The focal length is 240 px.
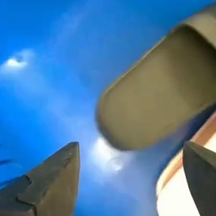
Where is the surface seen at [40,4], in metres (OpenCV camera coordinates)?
(-0.105, -0.161, 0.386)

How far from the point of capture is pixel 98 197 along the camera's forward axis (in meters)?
0.335

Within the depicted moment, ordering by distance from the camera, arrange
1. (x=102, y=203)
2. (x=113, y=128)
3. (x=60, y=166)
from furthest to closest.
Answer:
(x=102, y=203)
(x=113, y=128)
(x=60, y=166)

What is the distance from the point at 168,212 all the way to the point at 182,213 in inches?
0.55

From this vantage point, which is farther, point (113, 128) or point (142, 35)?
point (142, 35)

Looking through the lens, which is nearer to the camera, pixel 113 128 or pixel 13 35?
pixel 113 128

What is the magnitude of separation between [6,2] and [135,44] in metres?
0.221

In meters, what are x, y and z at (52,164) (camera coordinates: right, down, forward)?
(-0.018, 0.018, 0.080)

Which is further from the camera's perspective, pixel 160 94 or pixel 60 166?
pixel 160 94

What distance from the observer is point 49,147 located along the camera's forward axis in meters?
0.355

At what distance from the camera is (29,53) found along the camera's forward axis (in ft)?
1.242

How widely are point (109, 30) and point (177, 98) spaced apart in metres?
0.175

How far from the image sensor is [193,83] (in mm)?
244

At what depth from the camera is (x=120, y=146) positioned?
0.235 meters

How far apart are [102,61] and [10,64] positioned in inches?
5.66

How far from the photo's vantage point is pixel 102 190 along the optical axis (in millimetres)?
336

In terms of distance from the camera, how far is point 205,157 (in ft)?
0.286

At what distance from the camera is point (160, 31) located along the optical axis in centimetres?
35.3

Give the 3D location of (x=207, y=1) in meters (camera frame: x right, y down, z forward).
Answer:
(0.143, -0.152, 0.348)

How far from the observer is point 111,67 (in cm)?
35.6

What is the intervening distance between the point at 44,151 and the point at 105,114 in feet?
0.532

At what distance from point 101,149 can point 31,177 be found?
0.905 ft

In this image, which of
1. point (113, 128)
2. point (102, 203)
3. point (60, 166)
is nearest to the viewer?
point (60, 166)
